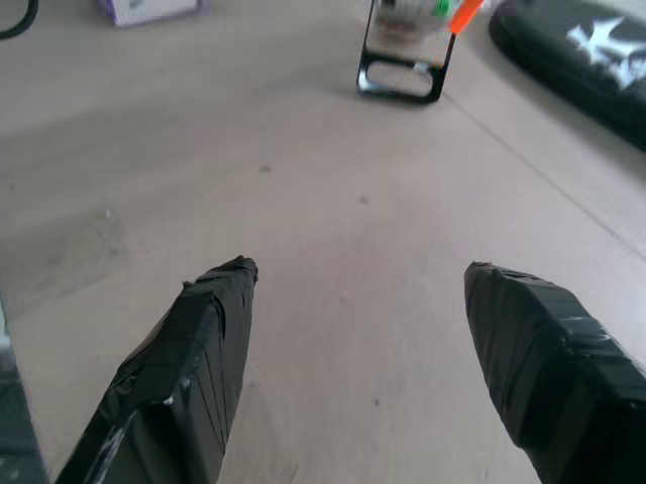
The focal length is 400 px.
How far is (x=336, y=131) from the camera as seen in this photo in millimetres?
340

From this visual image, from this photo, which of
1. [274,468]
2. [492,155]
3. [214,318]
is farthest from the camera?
[492,155]

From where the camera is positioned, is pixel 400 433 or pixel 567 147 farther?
pixel 567 147

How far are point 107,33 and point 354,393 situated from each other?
1.315ft

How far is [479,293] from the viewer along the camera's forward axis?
0.308 feet

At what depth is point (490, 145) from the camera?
1.164ft

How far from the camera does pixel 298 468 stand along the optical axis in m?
0.19

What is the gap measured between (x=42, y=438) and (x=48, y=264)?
3.87 inches

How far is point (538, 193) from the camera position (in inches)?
12.83

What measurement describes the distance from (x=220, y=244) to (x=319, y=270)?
66 mm

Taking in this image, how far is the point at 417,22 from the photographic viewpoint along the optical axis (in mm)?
344

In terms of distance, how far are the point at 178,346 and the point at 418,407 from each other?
18.3 centimetres

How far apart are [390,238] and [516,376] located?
206 mm

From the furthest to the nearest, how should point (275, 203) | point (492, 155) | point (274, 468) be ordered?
point (492, 155) → point (275, 203) → point (274, 468)

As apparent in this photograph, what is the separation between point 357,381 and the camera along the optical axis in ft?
0.71

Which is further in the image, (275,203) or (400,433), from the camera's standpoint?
(275,203)

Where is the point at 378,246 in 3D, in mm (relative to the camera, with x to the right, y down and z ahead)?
(41, 3, 272)

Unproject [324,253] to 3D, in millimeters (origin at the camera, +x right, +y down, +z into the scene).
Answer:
(4, 8, 264)

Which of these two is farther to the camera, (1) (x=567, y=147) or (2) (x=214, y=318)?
(1) (x=567, y=147)

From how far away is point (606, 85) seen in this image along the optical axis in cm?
38.5

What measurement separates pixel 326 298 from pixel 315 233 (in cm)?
5.0

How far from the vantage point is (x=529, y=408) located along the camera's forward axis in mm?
70

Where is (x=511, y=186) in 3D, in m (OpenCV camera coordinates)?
(0.159, -0.046, 0.327)
